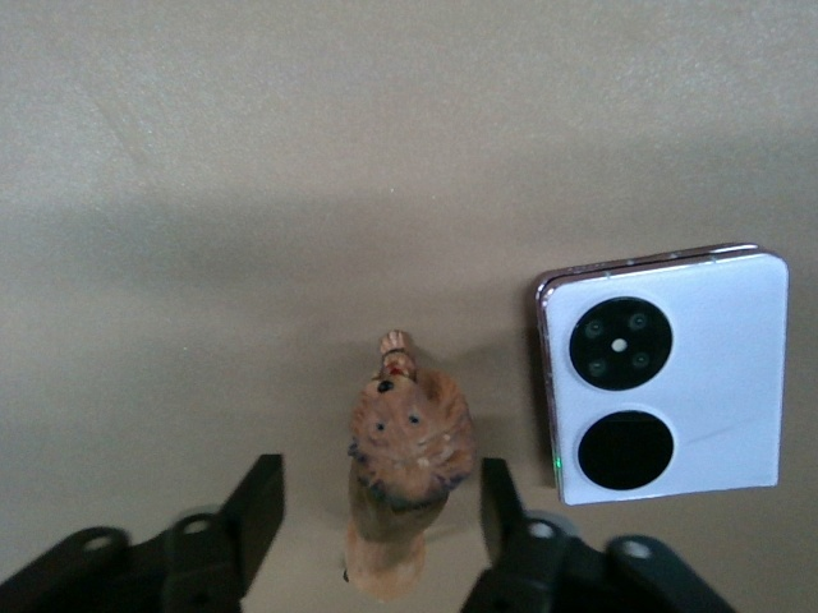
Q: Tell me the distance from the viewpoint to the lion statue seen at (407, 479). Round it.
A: 11 centimeters.
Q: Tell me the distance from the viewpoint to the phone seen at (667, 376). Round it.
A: 16 centimeters.
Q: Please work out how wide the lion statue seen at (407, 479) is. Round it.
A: 3 centimeters.
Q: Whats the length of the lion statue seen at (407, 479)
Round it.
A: 8 centimeters.
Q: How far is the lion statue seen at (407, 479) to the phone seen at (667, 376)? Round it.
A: 10 centimeters.
